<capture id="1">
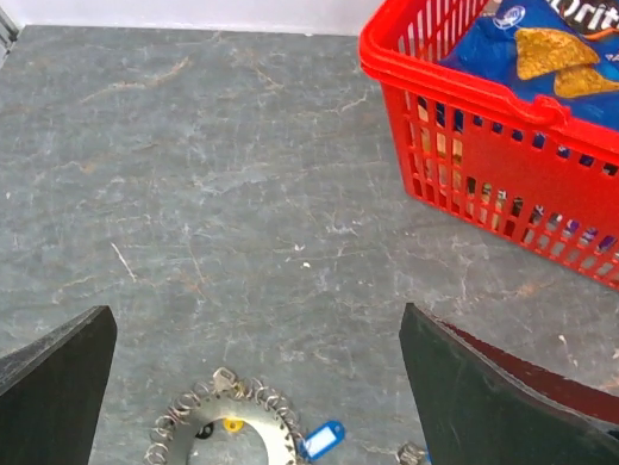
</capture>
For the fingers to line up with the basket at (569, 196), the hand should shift 24.7 centimetres to the right.
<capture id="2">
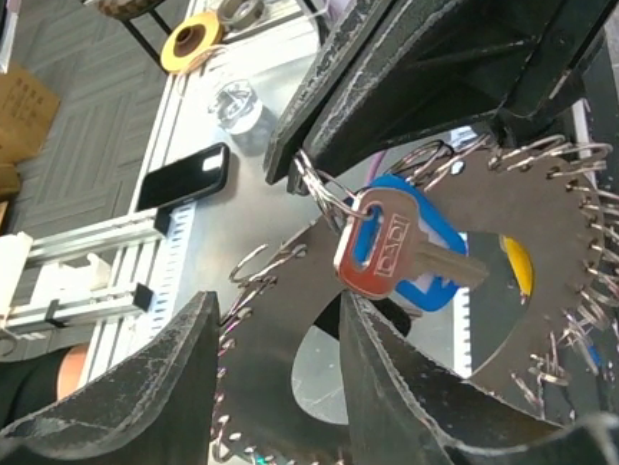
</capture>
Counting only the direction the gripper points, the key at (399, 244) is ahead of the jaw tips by 0.9 centimetres.
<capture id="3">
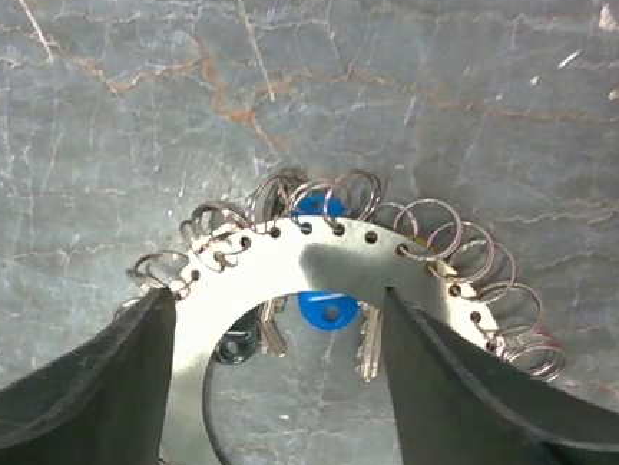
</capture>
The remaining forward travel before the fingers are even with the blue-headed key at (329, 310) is 4.0 centimetres.
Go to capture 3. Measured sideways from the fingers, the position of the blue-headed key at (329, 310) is 1.8 centimetres to the right.
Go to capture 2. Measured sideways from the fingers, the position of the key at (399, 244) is 2.9 centimetres to the right.
